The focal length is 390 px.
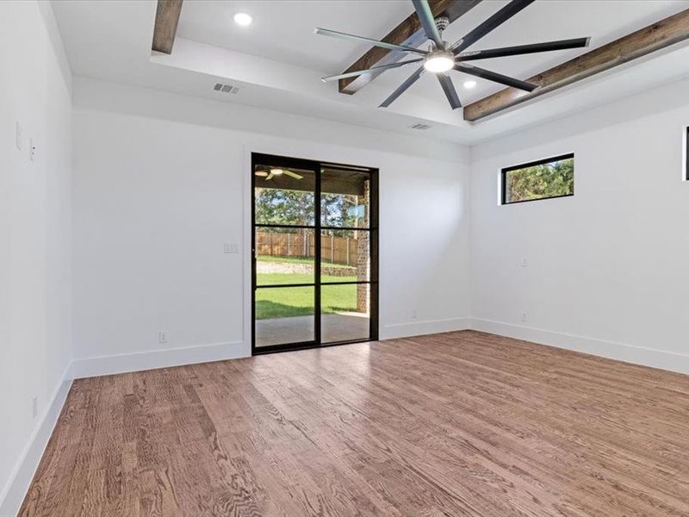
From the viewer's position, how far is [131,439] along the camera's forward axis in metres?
2.60

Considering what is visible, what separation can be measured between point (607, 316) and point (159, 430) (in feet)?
16.6

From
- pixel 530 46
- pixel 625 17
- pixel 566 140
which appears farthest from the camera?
pixel 566 140

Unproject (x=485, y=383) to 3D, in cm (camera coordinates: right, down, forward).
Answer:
(137, 121, 382)

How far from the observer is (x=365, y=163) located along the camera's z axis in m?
5.71

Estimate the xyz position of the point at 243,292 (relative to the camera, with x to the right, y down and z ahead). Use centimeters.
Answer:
(-125, 42, 478)

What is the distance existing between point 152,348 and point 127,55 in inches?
116

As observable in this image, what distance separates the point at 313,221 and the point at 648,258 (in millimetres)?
4043

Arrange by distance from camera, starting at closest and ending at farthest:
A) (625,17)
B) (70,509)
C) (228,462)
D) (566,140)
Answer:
(70,509) < (228,462) < (625,17) < (566,140)

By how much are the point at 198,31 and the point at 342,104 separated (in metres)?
1.77

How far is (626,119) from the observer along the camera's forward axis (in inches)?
186

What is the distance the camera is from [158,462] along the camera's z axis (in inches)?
91.0

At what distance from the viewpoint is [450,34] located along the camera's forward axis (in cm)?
368

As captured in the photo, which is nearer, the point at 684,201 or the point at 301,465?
the point at 301,465

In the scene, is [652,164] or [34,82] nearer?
[34,82]

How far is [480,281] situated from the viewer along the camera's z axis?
661 centimetres

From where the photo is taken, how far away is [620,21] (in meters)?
3.52

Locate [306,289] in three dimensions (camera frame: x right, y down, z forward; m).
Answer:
(-0.53, 0.43, 5.32)

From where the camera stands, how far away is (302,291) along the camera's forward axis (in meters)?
5.30

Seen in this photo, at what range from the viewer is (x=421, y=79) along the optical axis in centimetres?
472

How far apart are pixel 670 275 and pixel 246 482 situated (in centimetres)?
480

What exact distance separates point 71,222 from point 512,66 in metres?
5.01

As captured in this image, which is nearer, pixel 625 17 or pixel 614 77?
pixel 625 17
